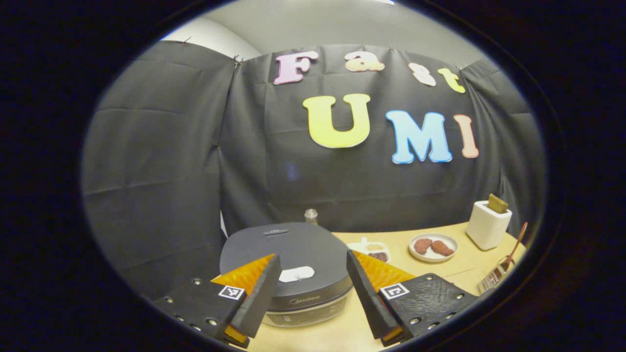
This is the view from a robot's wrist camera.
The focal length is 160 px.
Q: Can you estimate how far the point at column 344, row 212 is from the point at column 274, row 73? I need it in cm. Leave out the unit.
A: 106.5
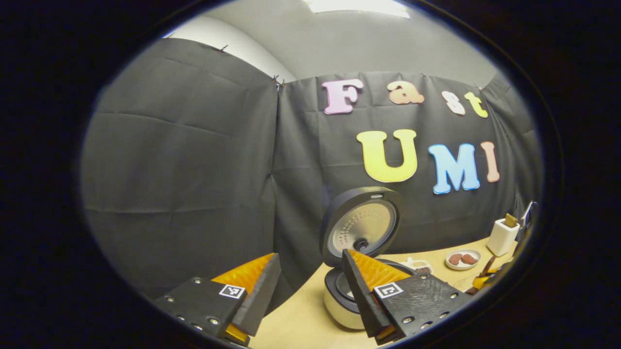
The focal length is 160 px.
Q: Can you estimate how far the point at column 311, row 72 is from the point at column 254, row 198? I need it in cm. Leave out the unit.
A: 303.7
